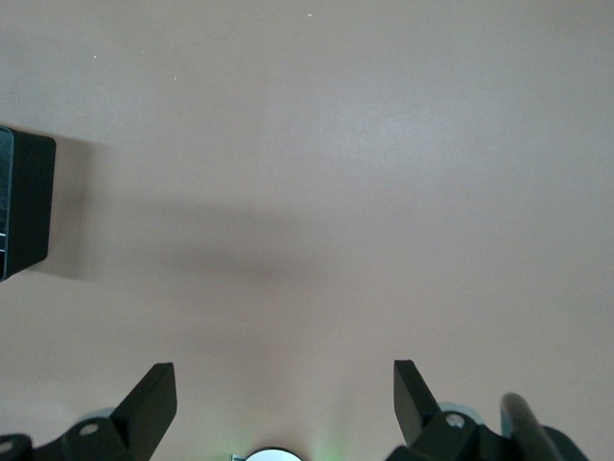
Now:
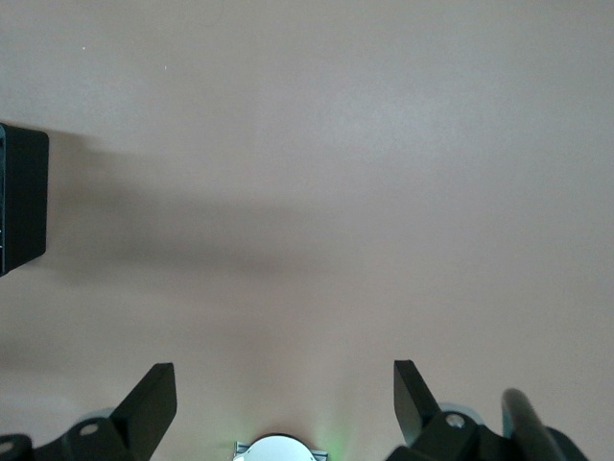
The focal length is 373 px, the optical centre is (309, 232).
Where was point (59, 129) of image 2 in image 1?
[66, 135]
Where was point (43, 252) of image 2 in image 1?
[45, 257]
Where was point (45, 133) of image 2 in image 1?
[52, 139]
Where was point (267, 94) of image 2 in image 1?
[274, 107]
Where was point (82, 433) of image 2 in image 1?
on the gripper
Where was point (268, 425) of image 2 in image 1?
[264, 438]
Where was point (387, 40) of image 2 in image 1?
[394, 58]
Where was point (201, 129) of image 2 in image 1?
[208, 139]
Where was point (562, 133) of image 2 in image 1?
[565, 154]
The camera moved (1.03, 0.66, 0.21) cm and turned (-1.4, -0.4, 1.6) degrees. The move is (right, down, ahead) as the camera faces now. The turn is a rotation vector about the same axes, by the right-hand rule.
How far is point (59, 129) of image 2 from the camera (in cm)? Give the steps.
In image 1: (66, 135)
Lens distortion: small
Without the rotation = (66, 135) rotated by (1.4, 0.4, -1.6) degrees = (65, 132)
Disparity in x = 65 - 59 = 6 px, too small to triangulate
Estimated depth ≈ 63.7 cm
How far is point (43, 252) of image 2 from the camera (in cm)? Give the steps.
In image 1: (45, 257)
Lens distortion: small
Without the rotation = (45, 257) rotated by (1.4, 0.4, -1.6) degrees = (50, 255)
Disparity in x = 50 - 43 = 7 px, too small to triangulate
Estimated depth ≈ 67.7 cm
